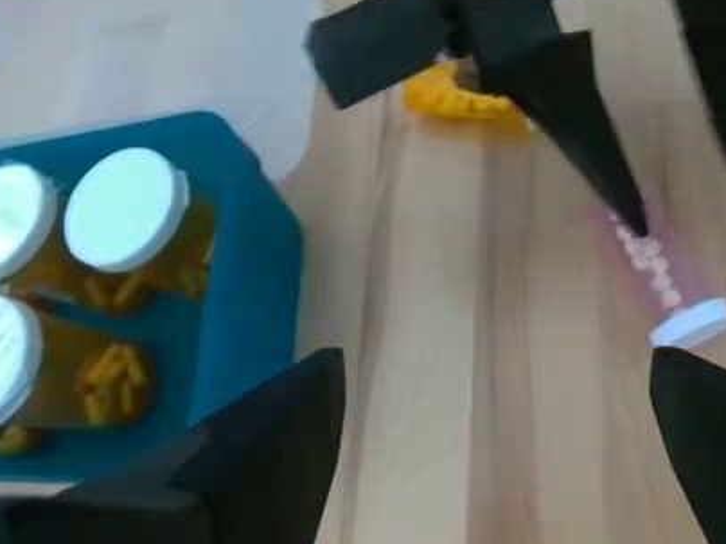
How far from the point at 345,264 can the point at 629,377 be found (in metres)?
0.123

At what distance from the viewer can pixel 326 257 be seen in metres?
0.258

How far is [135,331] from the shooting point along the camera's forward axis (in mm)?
282

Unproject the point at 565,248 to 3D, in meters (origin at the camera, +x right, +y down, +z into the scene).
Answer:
(0.079, -0.009, 0.219)

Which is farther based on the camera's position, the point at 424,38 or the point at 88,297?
the point at 88,297

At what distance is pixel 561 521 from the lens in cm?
18.8

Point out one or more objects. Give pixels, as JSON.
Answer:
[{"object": "amber bottle", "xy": [462, 97]}]

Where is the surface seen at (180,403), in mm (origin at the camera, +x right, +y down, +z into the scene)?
(-76, 56, 261)

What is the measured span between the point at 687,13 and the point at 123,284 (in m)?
0.252

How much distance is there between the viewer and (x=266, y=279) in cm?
22.7

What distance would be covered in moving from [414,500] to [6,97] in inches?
13.42

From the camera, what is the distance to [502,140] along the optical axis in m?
0.245

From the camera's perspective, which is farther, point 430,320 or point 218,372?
point 430,320

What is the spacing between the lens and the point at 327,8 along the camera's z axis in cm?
30.9

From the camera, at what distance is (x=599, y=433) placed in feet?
0.630

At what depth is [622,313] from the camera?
202 mm

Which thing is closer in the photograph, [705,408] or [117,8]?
[705,408]

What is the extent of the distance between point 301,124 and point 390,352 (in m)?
0.124
